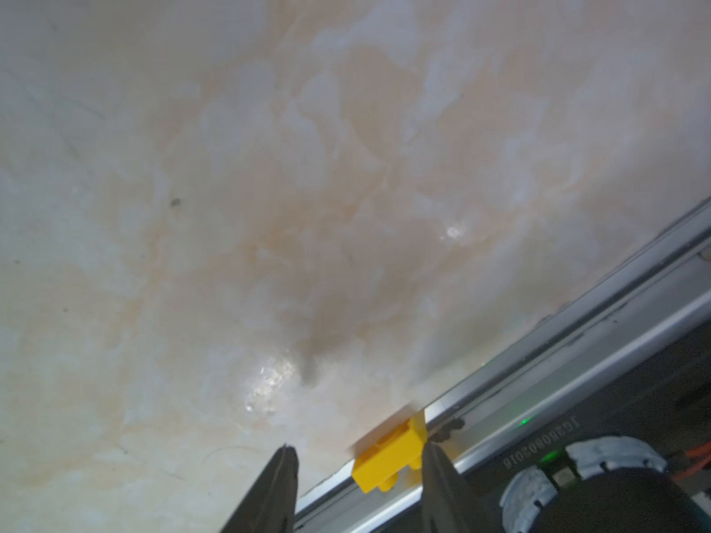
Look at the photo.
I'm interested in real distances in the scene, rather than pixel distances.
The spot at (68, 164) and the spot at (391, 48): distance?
Estimated: 89 mm.

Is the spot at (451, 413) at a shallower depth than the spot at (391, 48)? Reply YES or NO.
NO

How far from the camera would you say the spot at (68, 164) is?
I'd say 83 mm.

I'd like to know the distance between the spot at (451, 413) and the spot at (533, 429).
Straight line: 31 mm.

